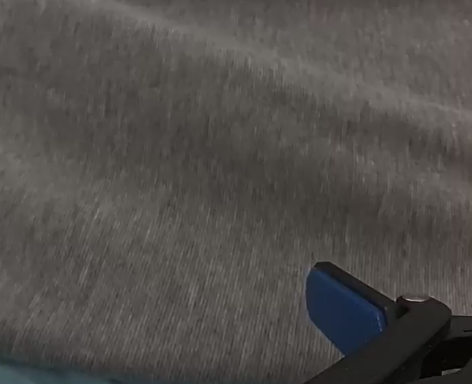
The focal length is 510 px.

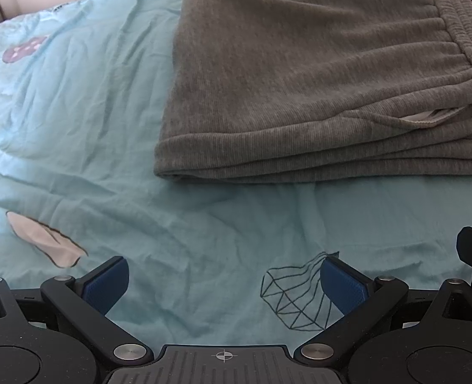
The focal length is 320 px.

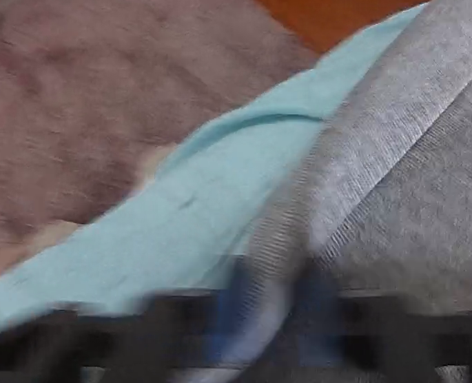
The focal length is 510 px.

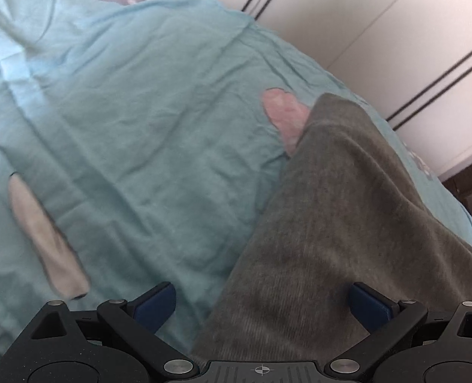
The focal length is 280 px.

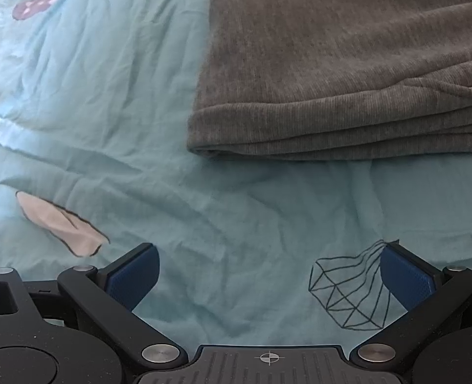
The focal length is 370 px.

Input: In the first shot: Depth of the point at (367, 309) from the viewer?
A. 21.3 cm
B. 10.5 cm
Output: B. 10.5 cm
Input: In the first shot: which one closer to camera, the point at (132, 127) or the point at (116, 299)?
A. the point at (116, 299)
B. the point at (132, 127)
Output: A. the point at (116, 299)
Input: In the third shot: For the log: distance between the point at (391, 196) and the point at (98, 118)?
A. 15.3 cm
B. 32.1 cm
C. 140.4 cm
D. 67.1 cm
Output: D. 67.1 cm
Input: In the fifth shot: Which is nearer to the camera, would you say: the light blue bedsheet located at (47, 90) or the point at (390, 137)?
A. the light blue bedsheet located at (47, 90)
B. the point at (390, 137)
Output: B. the point at (390, 137)
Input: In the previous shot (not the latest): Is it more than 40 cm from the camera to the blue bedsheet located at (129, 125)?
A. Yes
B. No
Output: B. No
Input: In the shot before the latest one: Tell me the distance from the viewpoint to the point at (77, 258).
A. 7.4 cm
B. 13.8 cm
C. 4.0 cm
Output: B. 13.8 cm
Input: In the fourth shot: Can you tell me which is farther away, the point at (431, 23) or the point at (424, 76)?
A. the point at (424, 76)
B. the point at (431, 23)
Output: A. the point at (424, 76)
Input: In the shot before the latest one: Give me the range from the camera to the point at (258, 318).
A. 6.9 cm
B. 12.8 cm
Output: B. 12.8 cm
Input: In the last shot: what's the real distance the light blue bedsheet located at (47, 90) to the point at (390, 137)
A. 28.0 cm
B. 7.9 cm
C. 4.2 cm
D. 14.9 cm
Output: A. 28.0 cm
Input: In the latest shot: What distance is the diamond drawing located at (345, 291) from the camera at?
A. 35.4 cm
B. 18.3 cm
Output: B. 18.3 cm
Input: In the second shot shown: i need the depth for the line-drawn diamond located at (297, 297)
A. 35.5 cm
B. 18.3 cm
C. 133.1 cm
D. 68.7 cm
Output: B. 18.3 cm
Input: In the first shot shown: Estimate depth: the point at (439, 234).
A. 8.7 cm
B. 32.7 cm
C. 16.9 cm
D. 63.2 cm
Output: C. 16.9 cm
